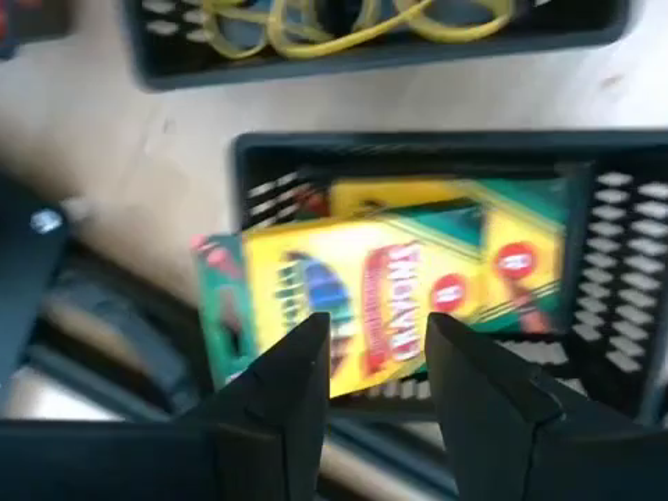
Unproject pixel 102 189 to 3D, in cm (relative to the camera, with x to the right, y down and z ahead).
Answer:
(-11.3, -3.0, 22.0)

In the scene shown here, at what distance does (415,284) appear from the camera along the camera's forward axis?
0.177 metres

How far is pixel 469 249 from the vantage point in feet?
0.613

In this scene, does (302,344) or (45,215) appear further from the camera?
(45,215)

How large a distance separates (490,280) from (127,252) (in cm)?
17.7

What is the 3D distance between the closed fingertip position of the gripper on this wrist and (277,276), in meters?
0.059

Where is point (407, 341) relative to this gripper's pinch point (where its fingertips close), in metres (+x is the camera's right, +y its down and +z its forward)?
(0.019, 0.017, 0.074)

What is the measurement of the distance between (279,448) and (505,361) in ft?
0.146

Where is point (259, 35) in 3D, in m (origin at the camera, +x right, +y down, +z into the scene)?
(-0.030, -0.088, 0.184)

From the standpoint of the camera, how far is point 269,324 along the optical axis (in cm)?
16.3

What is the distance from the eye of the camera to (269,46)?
0.183m

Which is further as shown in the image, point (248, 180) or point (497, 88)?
point (497, 88)

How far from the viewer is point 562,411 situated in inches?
2.40

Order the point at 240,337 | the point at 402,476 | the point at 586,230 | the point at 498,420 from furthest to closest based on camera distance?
the point at 402,476 → the point at 586,230 → the point at 240,337 → the point at 498,420

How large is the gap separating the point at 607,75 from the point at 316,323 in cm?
16.8

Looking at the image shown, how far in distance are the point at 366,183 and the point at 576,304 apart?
11.1 centimetres

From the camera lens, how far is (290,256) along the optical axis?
6.22 inches

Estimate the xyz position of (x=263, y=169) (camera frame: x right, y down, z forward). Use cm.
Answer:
(-2.6, -3.0, 16.7)

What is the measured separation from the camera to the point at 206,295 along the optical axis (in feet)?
0.570

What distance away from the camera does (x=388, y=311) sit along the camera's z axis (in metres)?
0.176

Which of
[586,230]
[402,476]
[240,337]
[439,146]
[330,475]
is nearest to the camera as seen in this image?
[439,146]

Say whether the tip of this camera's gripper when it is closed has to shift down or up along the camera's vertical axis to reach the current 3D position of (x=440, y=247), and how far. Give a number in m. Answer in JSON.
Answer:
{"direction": "up", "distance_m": 0.022}

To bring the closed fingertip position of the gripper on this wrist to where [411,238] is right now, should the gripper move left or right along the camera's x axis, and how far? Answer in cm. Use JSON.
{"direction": "right", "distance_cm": 1.9}

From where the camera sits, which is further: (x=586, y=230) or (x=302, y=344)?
(x=586, y=230)

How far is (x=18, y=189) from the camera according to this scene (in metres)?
0.202

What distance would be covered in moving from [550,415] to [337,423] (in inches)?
6.90

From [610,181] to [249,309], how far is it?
0.492 feet
